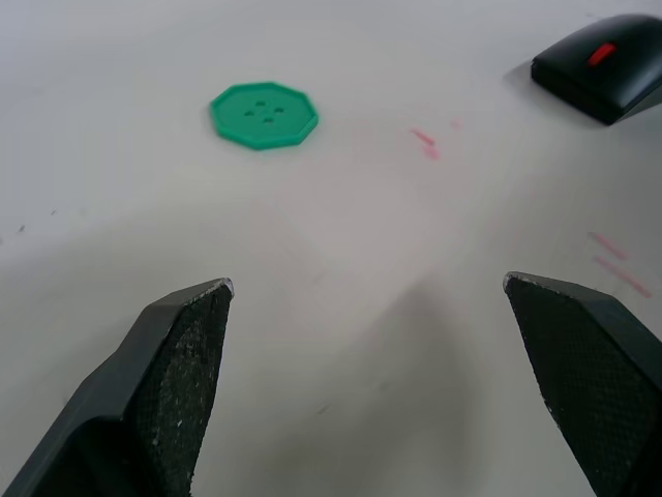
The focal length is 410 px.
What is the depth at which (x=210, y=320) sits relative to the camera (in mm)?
86

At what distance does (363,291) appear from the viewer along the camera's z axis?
13.7cm

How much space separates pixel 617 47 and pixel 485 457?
23.3 cm

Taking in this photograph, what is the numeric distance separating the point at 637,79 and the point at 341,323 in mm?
209

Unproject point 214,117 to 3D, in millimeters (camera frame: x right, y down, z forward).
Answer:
(-54, -60, 181)

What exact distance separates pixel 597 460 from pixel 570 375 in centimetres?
1.4

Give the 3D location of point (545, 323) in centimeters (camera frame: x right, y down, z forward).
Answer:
(4.4, 1.5, 8.4)

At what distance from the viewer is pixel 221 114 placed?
185 mm

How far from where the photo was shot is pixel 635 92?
20.8 cm

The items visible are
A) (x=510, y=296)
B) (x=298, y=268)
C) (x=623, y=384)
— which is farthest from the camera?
(x=298, y=268)

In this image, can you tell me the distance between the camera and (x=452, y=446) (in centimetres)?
10.7

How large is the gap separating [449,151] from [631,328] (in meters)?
0.138

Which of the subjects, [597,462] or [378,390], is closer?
[597,462]

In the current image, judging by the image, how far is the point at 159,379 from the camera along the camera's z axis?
0.203 feet

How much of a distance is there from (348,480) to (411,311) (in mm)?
54

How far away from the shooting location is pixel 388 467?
10.3 centimetres

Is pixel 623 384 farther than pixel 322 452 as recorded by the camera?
No

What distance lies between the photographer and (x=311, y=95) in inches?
8.34

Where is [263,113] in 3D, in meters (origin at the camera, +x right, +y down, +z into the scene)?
(-0.033, -0.064, 0.187)

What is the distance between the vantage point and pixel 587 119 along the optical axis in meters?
0.223

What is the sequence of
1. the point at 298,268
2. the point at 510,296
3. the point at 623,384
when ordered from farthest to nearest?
the point at 298,268, the point at 510,296, the point at 623,384
